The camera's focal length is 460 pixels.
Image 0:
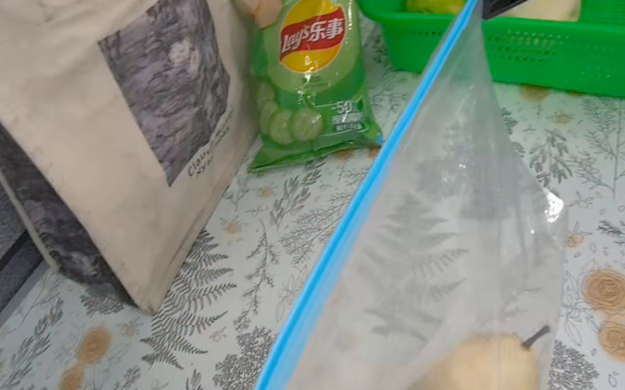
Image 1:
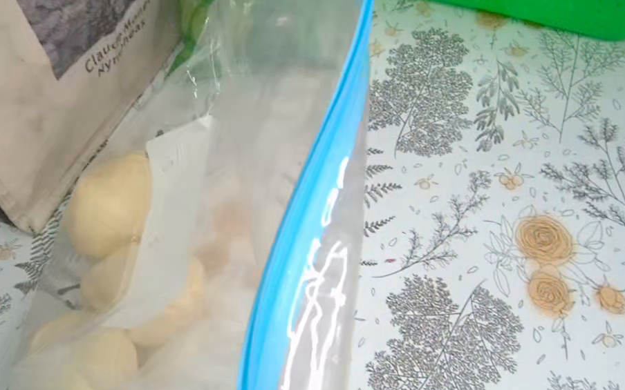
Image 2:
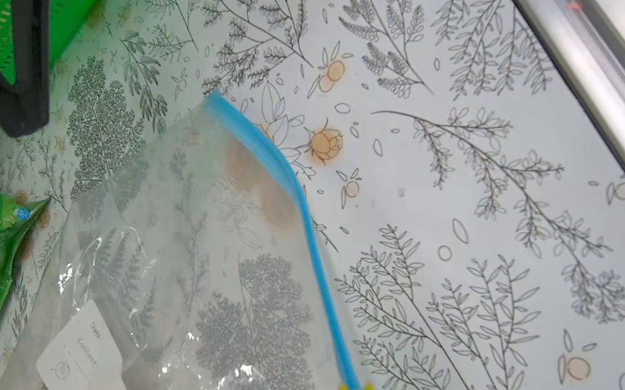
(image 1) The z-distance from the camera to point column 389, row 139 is 435 millimeters.
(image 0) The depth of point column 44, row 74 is 331 millimeters.
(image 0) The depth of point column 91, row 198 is 393 millimeters.
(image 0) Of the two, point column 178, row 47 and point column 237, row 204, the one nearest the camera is point column 178, row 47.
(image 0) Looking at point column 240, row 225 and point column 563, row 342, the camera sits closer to point column 563, row 342.
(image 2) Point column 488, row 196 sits 216 millimeters from the camera.
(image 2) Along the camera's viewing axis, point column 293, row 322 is 253 millimeters out.
